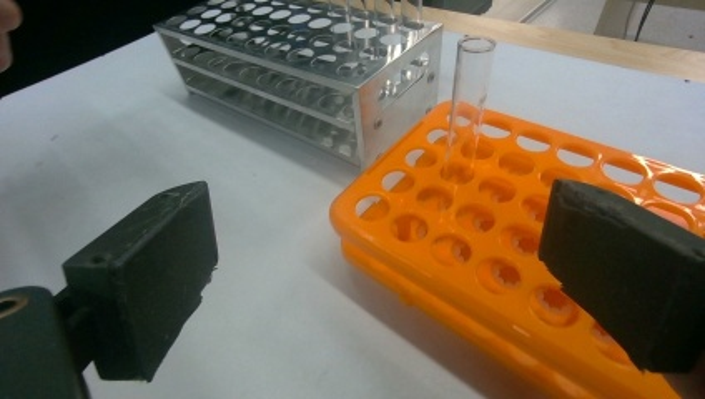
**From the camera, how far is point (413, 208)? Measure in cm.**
I'd say 17.9 centimetres.

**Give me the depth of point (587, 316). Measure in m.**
Roughly 0.134 metres from the viewpoint.

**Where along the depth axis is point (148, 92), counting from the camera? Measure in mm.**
Estimated at 398 millimetres.

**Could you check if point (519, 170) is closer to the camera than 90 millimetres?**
No

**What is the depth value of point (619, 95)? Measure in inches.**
The depth is 11.8 inches.

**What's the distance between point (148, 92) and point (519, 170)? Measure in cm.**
~38.9 centimetres

